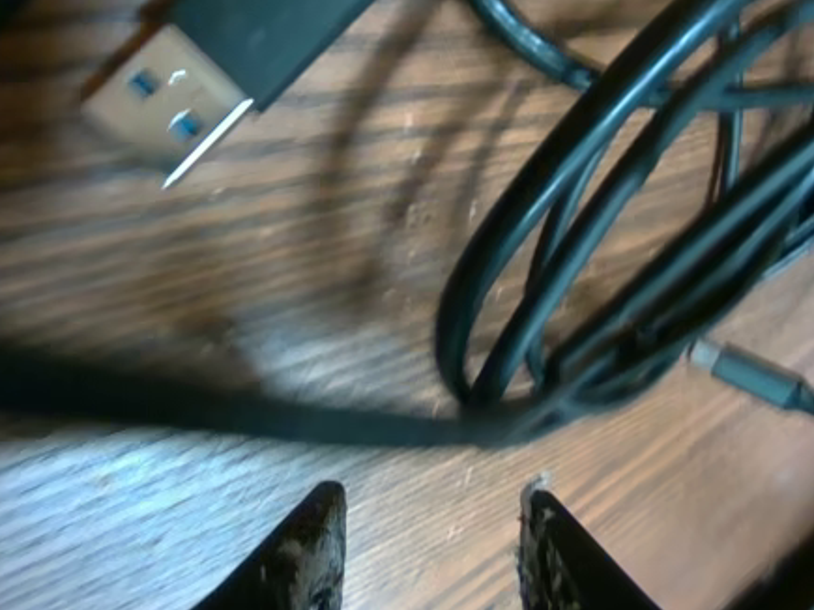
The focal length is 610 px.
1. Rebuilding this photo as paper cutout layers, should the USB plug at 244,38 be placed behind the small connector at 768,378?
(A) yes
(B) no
B
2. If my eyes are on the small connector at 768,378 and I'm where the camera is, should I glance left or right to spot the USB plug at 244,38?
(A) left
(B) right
A
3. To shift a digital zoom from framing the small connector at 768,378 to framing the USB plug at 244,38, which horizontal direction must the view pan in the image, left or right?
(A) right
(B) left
B
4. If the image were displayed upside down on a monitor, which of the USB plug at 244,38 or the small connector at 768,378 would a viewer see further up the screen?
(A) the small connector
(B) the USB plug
A
